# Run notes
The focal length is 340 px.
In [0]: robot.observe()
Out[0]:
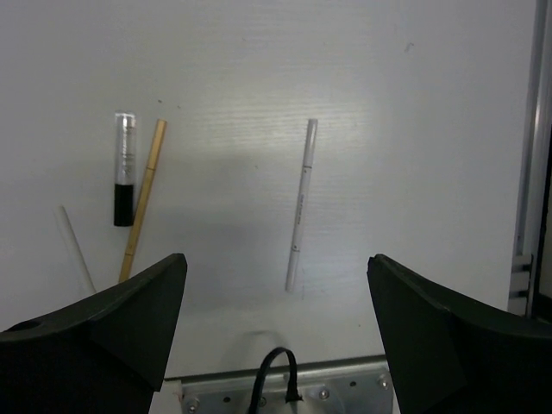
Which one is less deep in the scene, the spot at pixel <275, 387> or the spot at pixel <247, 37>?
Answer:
spot at pixel <247, 37>
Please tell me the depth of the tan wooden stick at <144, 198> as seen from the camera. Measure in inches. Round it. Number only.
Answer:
11
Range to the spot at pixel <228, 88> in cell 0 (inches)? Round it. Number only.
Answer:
11
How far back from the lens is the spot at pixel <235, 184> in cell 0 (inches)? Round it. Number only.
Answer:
11
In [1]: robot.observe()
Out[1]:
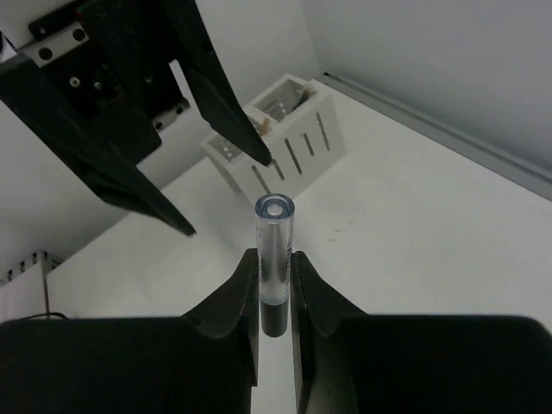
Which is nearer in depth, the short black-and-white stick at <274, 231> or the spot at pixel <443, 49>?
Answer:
short black-and-white stick at <274, 231>
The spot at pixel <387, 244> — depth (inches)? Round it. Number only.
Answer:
18
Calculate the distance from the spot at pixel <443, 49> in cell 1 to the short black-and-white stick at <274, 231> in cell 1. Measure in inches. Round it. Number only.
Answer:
20
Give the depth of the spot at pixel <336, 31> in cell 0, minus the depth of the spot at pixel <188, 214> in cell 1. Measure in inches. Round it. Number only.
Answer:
-14
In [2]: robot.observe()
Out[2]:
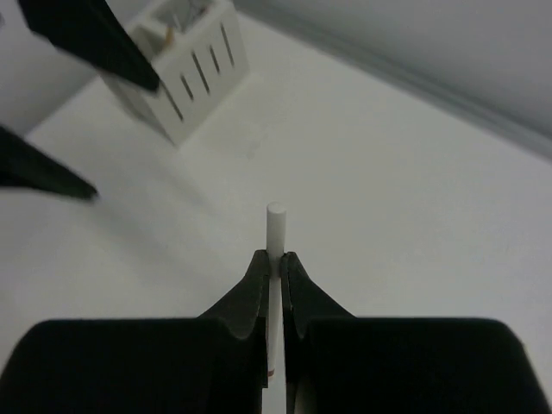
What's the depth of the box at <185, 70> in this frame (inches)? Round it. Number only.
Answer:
18
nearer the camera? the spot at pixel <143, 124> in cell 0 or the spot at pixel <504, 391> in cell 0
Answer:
spot at pixel <504, 391> in cell 0
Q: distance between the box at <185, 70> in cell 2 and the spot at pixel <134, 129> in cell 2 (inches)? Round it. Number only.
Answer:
6
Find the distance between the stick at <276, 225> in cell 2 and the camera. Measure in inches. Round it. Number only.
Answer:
5
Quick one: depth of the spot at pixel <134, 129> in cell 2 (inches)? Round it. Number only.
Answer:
22
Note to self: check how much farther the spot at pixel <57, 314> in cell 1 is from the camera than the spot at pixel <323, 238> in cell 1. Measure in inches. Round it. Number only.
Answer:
4
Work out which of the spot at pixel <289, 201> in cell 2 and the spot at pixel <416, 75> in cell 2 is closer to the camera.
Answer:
spot at pixel <289, 201> in cell 2
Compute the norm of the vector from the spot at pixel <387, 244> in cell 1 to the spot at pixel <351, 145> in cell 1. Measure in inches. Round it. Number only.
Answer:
8
